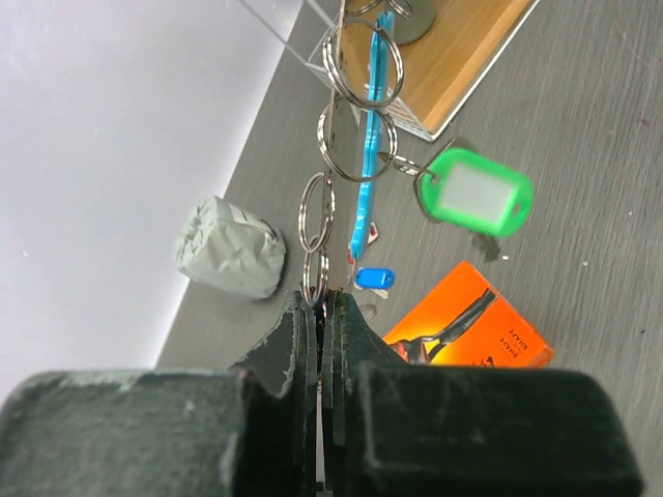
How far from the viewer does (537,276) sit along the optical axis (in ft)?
1.098

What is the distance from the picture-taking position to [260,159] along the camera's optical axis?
0.677m

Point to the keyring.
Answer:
[368, 155]

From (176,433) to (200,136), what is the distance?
729mm

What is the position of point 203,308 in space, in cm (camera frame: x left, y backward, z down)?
(20.2, -63.8, 9.0)

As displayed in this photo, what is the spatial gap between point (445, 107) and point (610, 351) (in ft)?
0.944

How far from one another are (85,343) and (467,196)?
66.5 centimetres

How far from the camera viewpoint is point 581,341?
29.9 cm

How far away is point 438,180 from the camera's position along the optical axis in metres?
0.119

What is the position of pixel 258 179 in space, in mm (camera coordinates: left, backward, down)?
(120, -662, -115)

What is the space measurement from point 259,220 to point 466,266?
0.927 feet

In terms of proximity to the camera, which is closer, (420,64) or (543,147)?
(543,147)

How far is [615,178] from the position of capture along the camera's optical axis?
322 millimetres

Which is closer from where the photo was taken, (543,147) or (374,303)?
(543,147)

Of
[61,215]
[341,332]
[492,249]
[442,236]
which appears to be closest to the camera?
[341,332]

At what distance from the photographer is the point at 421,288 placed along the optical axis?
40.2 cm

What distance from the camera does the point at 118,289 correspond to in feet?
2.093

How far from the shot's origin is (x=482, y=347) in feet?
1.055

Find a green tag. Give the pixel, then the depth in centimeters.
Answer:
[474,192], 12.5 centimeters
